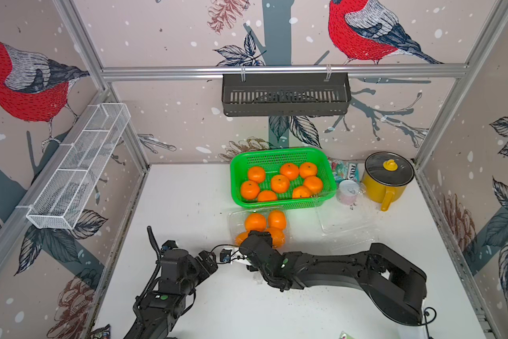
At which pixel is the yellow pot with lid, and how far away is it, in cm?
(386, 174), 102.6 cm
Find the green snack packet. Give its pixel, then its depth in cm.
(344, 169), 116.0 cm
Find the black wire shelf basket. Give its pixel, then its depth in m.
(247, 94), 1.078 m
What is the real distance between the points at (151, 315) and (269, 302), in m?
0.383
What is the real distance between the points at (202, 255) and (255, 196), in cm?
34.0
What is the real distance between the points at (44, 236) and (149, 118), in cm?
55.6
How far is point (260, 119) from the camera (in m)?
1.117
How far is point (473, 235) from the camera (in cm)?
93.9
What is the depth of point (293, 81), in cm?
94.7
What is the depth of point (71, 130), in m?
0.824
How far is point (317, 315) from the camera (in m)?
0.843
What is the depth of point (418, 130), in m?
1.156
